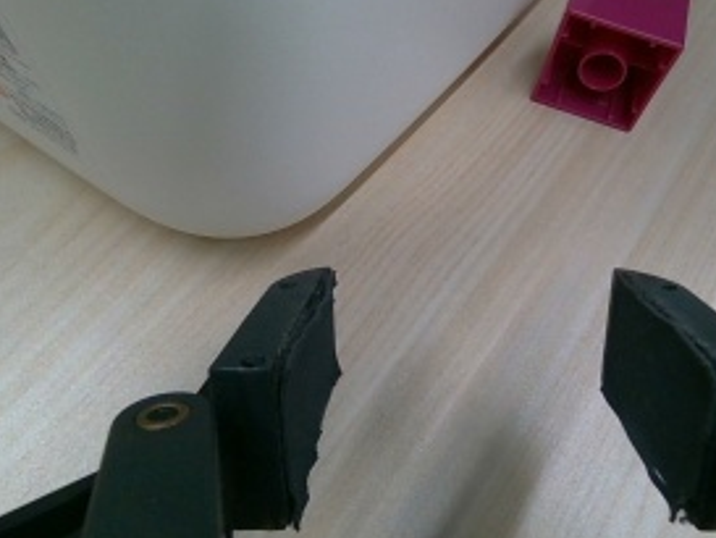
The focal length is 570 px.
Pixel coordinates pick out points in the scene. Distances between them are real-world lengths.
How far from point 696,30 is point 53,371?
0.720 ft

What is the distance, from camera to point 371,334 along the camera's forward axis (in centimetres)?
13.1

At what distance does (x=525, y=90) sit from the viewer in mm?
171

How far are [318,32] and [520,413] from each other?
8.7 centimetres

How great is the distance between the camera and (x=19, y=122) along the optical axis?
125 mm

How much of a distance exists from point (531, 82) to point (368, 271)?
0.276 ft

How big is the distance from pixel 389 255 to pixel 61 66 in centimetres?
7.7

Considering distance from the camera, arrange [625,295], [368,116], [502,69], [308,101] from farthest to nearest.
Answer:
[502,69], [368,116], [308,101], [625,295]

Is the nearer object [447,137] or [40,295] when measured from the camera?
[40,295]

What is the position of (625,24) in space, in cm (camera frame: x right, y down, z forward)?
(6.8, -6.2, 13.9)

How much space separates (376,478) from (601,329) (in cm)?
6.5

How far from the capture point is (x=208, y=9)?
0.079 metres

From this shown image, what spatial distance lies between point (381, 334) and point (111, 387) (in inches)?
2.28

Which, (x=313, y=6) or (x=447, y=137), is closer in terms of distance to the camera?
(x=313, y=6)

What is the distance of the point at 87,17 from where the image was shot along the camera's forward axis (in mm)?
80

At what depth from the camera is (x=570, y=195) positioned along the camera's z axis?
15.2 cm

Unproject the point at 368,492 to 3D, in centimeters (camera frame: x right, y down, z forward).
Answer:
(0.2, 4.5, 11.4)

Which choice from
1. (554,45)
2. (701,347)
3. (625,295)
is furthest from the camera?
(554,45)

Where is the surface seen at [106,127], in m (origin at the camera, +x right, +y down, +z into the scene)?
(-0.041, -0.023, 0.100)

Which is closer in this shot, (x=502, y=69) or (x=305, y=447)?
(x=305, y=447)

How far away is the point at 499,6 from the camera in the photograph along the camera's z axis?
0.154m

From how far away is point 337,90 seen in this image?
0.107 metres

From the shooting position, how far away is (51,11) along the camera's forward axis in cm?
8.1
